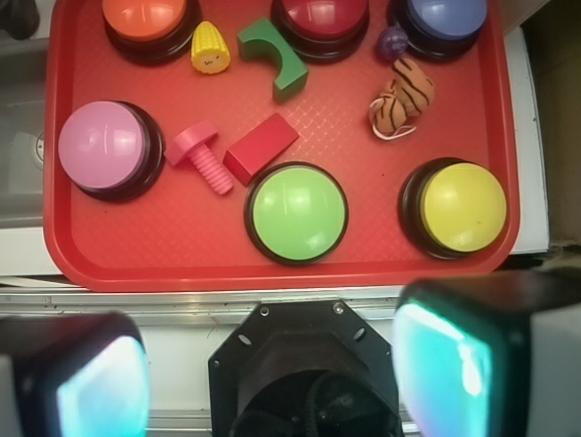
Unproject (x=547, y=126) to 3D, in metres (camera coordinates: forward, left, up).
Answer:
(0.308, -0.247, 0.088)

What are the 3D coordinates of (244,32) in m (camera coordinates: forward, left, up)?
(0.259, 0.036, 0.149)

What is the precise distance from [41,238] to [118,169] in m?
0.10

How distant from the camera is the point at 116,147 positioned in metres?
0.25

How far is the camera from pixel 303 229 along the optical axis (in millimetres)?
254

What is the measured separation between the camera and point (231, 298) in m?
0.28

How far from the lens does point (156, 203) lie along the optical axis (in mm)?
280

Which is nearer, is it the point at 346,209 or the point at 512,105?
the point at 346,209

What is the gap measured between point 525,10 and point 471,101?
0.279 feet

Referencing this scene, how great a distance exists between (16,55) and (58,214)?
0.17 meters

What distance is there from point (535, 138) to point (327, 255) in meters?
0.24

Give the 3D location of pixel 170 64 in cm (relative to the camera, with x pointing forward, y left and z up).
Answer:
(28.4, 10.7, 13.7)

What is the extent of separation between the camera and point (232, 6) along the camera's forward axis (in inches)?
11.45

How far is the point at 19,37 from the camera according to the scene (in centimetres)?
27.9

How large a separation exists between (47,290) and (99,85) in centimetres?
18.9

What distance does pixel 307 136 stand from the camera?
28.8 cm

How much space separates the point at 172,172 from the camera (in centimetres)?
28.2

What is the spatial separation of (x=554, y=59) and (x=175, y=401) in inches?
18.37

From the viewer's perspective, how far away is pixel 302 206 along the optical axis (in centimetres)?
25.3
